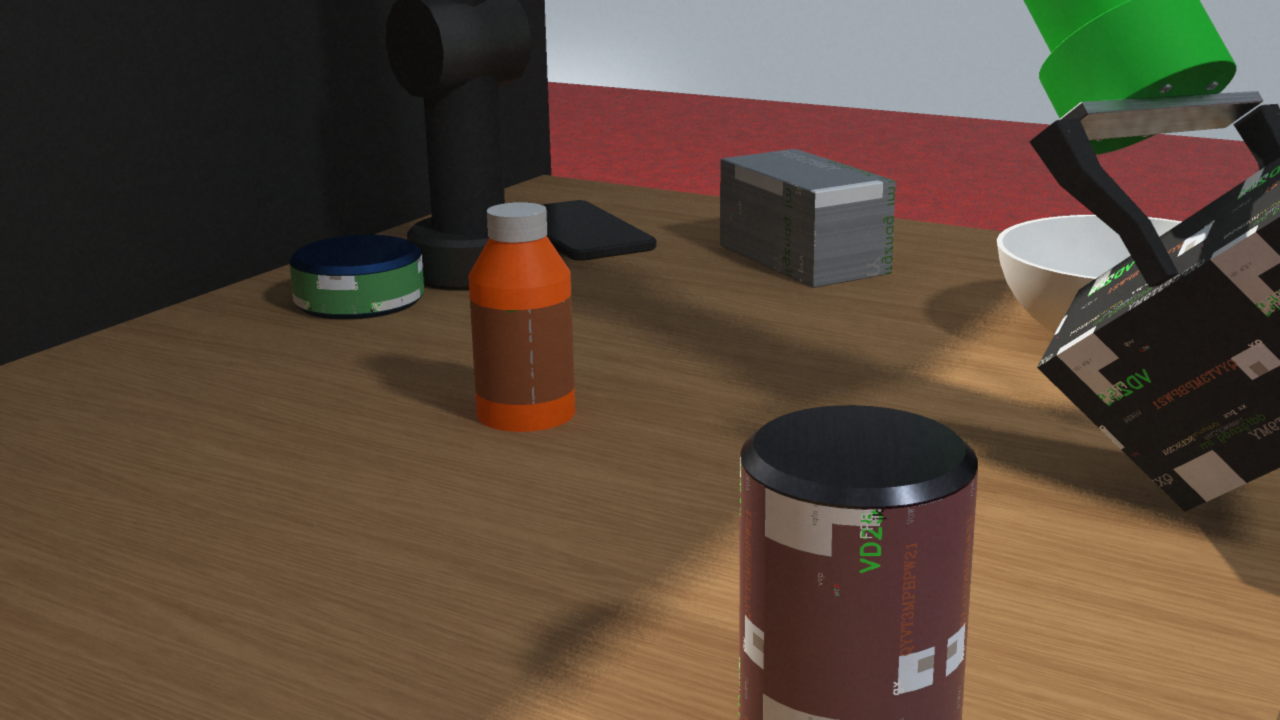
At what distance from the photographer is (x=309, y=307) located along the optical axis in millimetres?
948

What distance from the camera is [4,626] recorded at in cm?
58.9

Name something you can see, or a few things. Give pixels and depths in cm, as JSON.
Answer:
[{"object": "bottle", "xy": [521, 324], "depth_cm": 74.7}, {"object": "phone", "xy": [592, 232], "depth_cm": 110.5}]

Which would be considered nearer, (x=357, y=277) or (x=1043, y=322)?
(x=1043, y=322)

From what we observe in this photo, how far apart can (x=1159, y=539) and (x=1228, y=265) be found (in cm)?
13.3

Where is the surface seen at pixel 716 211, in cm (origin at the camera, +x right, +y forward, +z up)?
(6.1, 119.0, 11.9)

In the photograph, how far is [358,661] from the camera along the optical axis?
559 millimetres

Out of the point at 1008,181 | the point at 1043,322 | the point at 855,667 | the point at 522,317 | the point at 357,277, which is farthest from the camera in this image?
the point at 1008,181

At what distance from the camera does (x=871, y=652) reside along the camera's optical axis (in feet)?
1.478

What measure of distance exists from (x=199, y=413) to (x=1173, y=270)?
49.9 cm

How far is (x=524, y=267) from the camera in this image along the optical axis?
0.743 meters

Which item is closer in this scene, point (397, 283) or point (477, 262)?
point (477, 262)

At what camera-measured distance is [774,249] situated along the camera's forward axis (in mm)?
1026

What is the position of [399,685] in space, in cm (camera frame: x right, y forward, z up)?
(-8.8, 54.3, -11.9)

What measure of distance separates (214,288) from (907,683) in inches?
26.91

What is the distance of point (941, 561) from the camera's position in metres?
0.448

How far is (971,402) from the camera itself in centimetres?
79.4

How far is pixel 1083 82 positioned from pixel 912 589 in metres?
0.279
